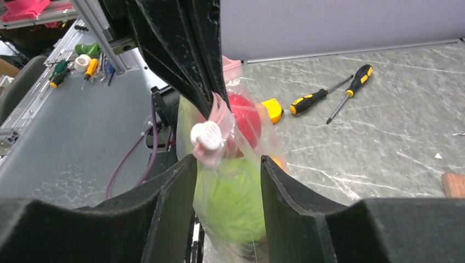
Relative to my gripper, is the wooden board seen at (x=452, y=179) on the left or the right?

With the gripper as reference, the wooden board seen at (x=452, y=179) sits to the right.

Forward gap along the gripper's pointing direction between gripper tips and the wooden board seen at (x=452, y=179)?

The forward offset of the wooden board seen at (x=452, y=179) from the gripper's fingertips along the gripper's pointing direction is 4.4 inches.

